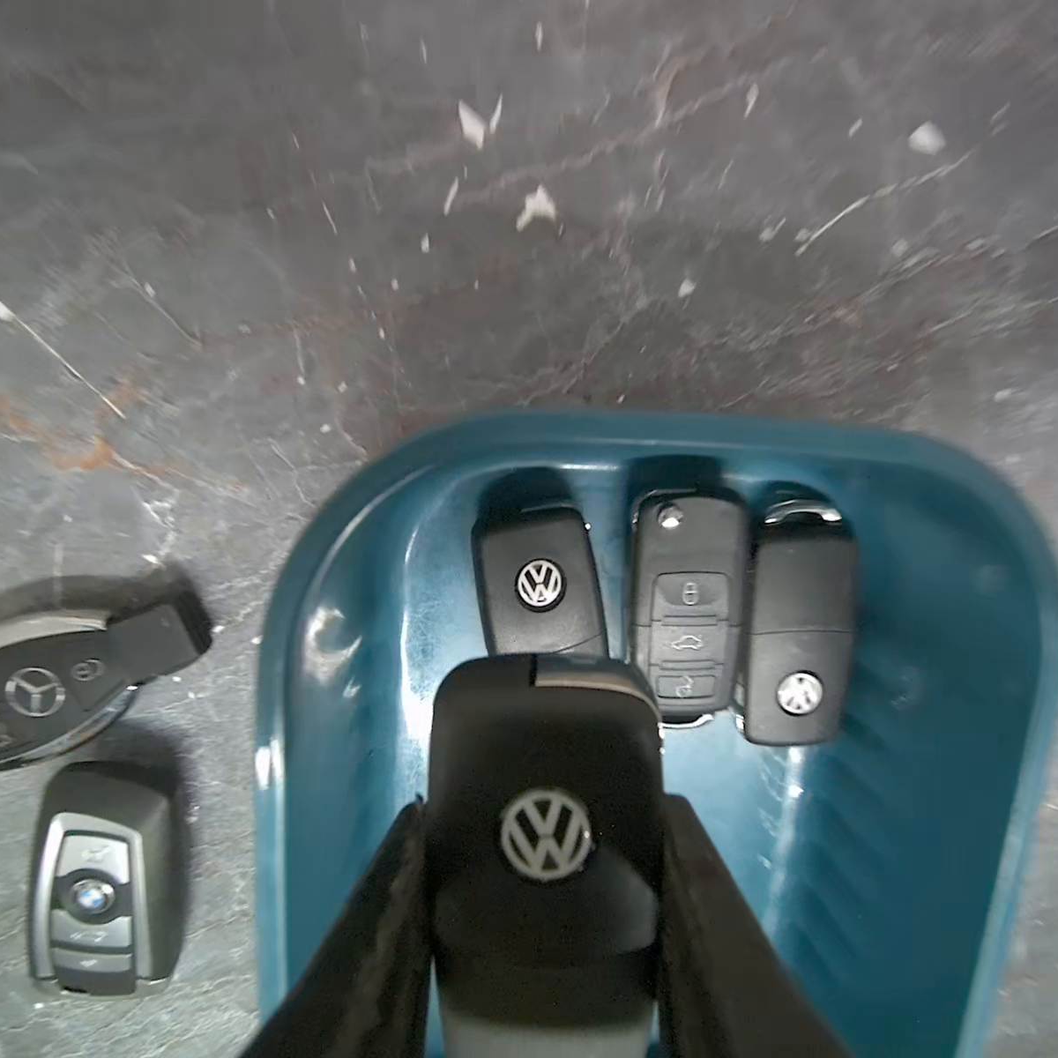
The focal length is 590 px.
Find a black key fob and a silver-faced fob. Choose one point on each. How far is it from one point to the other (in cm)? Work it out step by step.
Black key fob: pixel (108, 875), depth ≈ 16.4 cm
Silver-faced fob: pixel (43, 677), depth ≈ 15.4 cm
Gap across the image ≈ 5.5 cm
Depth gap = 16.4 − 15.4 = 1.0 cm
Straight-line distance = √(gap across the image² + depth gap²) = √(5.5² + 1.0²) = 5.6 cm
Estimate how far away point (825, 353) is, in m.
0.175
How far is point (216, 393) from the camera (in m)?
0.159
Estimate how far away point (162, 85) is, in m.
0.144
